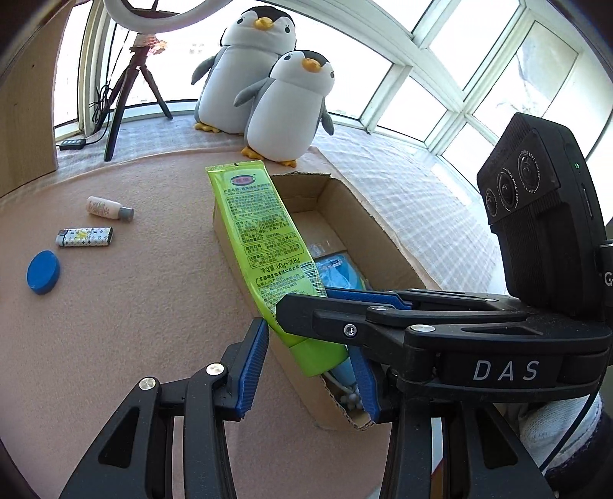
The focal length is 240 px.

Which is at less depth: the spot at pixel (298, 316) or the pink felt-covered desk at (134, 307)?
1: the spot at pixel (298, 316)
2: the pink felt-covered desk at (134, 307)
1
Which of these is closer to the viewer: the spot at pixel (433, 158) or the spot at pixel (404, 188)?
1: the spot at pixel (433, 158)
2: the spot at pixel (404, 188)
2
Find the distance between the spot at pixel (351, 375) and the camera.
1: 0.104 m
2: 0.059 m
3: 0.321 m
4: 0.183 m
4
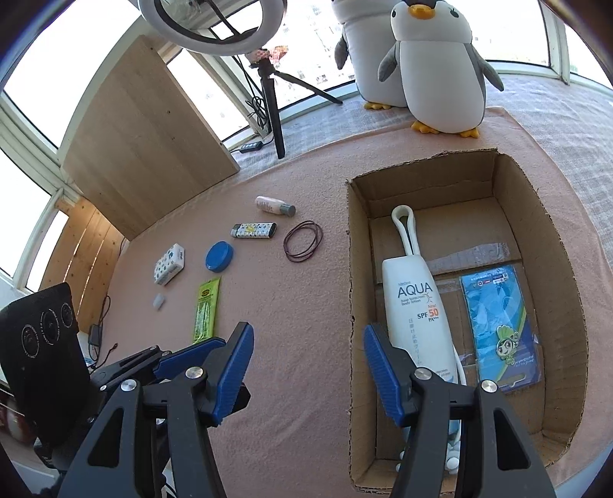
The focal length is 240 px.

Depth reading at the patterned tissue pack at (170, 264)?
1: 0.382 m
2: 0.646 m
1
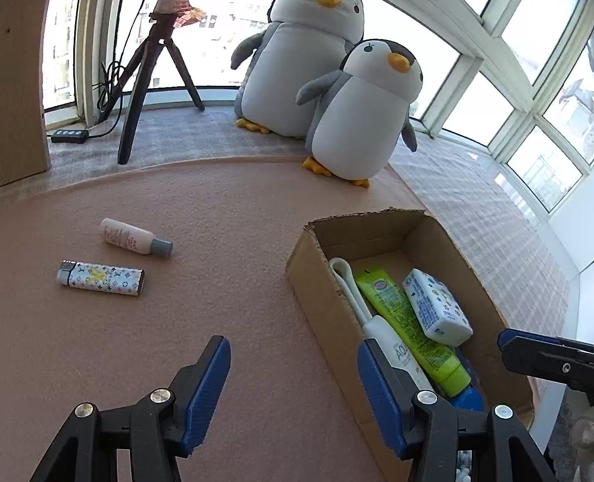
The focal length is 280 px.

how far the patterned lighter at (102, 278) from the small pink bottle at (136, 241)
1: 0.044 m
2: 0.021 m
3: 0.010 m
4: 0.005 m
1
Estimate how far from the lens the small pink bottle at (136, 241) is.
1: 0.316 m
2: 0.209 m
2
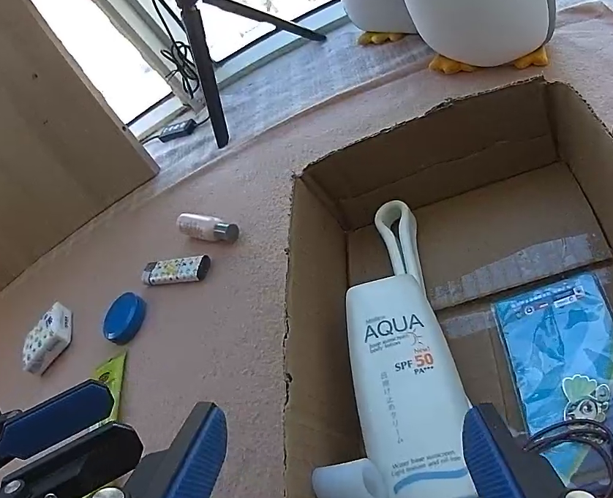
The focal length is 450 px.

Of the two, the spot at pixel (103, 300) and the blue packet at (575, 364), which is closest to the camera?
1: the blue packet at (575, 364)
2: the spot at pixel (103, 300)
1
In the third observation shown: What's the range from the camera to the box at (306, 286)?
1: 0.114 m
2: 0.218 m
2
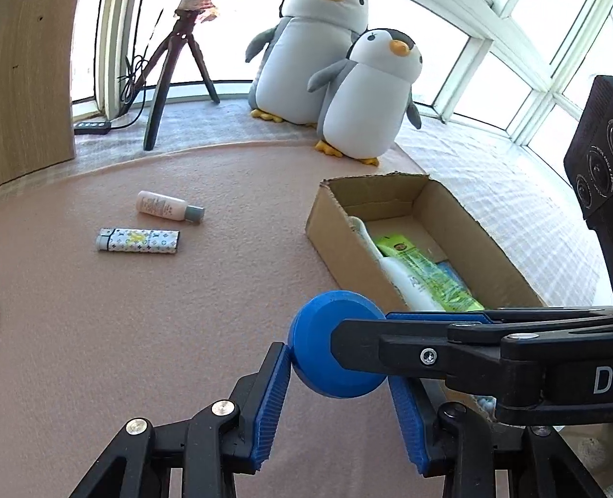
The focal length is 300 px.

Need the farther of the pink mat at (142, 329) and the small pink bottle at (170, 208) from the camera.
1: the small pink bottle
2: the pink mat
1
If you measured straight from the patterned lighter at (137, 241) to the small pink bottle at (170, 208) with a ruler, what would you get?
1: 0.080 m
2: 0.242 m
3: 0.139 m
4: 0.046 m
4
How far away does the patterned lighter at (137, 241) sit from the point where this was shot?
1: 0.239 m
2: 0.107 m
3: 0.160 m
1
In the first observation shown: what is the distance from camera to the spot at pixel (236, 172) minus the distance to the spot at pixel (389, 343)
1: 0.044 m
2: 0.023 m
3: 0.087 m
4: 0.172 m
3
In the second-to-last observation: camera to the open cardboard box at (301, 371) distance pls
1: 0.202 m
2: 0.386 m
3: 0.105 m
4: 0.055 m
1
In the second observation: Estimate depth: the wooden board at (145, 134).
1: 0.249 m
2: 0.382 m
2
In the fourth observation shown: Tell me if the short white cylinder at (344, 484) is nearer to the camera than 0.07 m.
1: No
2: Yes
1
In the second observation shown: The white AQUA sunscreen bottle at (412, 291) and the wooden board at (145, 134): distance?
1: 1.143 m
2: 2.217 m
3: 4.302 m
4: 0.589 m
4
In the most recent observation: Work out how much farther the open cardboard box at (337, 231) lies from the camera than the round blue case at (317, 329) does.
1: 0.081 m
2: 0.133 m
2
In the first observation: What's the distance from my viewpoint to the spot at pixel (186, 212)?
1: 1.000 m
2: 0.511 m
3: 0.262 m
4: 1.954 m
3
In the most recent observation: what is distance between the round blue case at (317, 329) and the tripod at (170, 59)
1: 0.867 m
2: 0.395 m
2
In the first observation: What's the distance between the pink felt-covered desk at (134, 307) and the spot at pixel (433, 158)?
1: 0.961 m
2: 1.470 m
2
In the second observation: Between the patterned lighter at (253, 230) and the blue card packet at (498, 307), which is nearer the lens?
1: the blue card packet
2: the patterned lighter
1
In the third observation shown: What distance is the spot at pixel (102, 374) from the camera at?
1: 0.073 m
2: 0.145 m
2
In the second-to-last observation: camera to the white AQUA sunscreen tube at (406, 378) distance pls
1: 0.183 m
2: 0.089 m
1
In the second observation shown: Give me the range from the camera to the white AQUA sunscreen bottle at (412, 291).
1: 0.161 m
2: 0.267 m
1
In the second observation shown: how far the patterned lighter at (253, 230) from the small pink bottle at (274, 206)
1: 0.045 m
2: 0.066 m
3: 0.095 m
1
